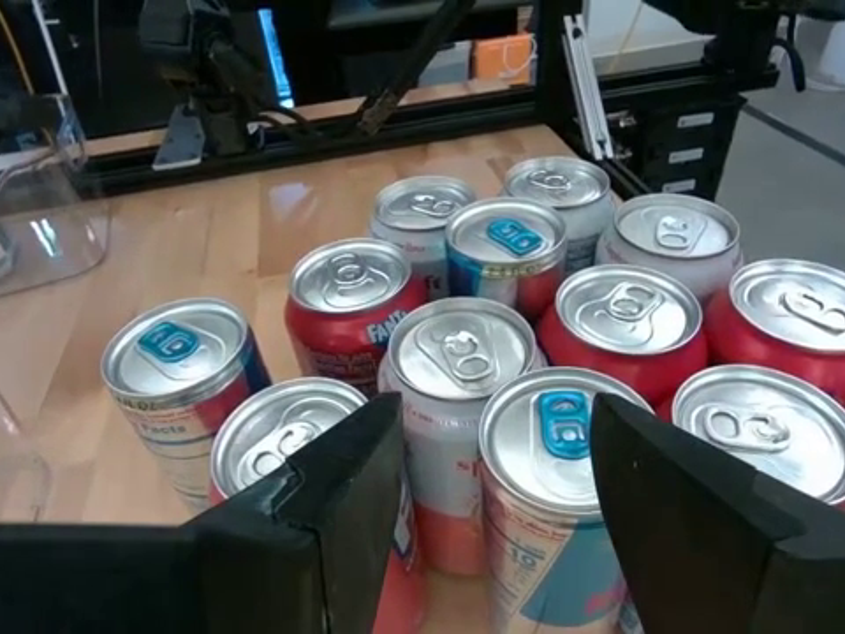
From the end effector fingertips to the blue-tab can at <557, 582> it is 9 centimeters.
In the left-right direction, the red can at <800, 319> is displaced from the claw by 13 centimeters right.
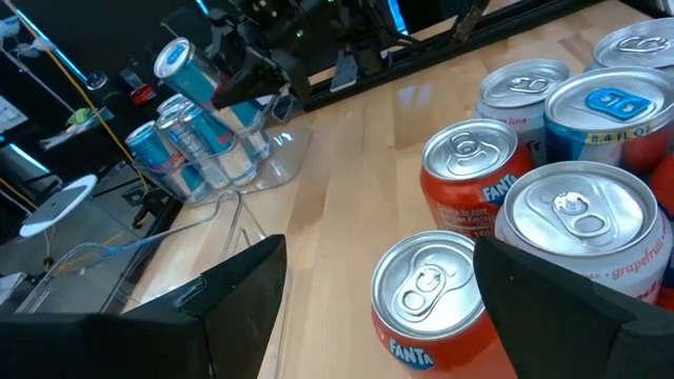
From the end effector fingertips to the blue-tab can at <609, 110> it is 14 centimeters.
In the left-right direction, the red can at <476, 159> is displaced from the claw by 7 centimeters right.
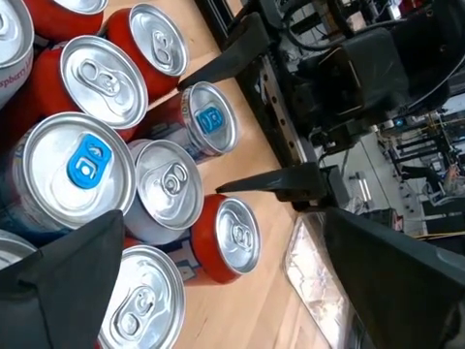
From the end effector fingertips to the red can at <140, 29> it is 15 centimeters.
